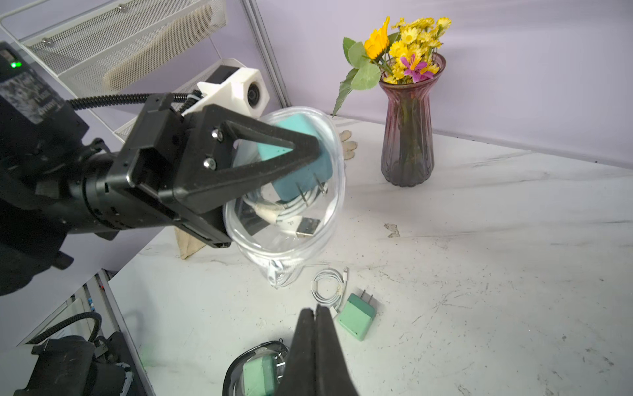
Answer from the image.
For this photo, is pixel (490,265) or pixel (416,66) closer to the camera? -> pixel (416,66)
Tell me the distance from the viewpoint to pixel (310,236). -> 13.2 centimetres
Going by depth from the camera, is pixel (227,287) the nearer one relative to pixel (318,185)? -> nope
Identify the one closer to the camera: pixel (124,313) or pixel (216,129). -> pixel (216,129)
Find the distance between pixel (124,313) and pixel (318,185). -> 57.6 centimetres
